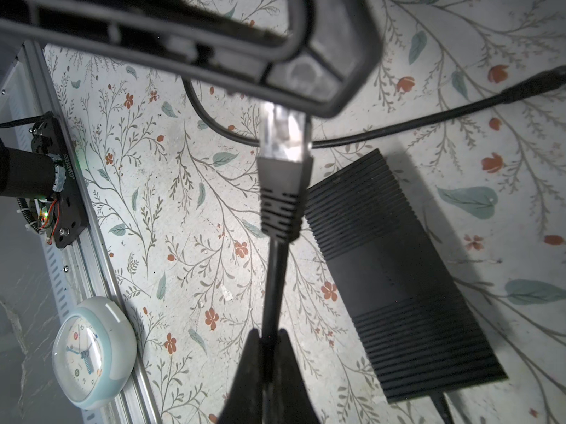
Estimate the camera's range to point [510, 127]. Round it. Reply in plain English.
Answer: Depth: 16cm.
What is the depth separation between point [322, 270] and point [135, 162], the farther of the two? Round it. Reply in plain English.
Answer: Roughly 9cm farther from the camera.
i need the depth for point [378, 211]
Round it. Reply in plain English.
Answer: Around 16cm.
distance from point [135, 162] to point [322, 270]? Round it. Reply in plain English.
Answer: roughly 26cm
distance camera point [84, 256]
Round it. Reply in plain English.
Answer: That's 32cm.
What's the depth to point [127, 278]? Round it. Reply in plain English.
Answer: The camera is 28cm from point [127, 278].
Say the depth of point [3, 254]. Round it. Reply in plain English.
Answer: Approximately 41cm.
